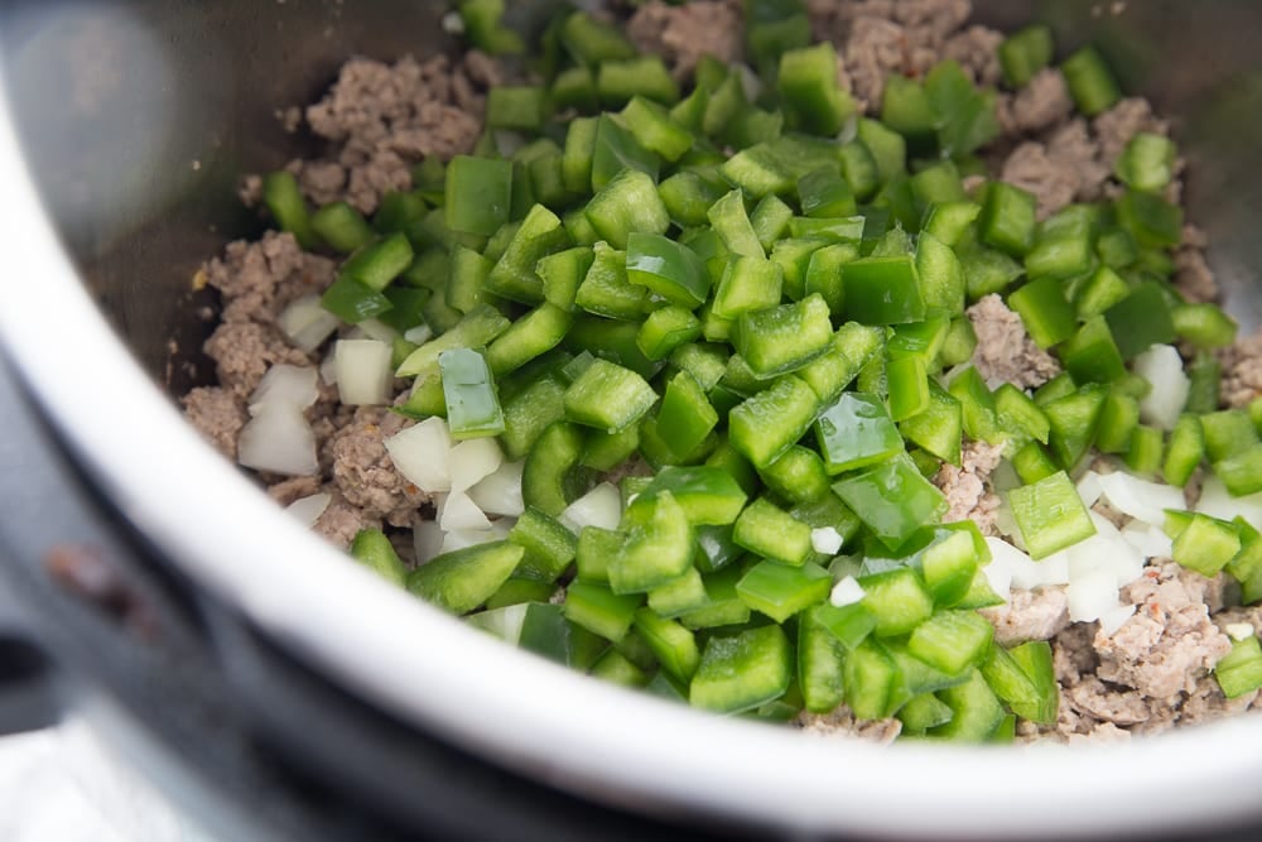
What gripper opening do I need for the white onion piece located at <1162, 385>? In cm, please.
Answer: I'd put it at 1.1 centimetres.
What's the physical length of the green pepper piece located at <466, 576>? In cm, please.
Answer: That's around 2.0 centimetres.
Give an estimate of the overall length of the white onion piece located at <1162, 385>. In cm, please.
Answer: Roughly 1.7 centimetres at its longest.
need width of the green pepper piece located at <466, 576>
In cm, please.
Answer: Maybe 1.0 centimetres.
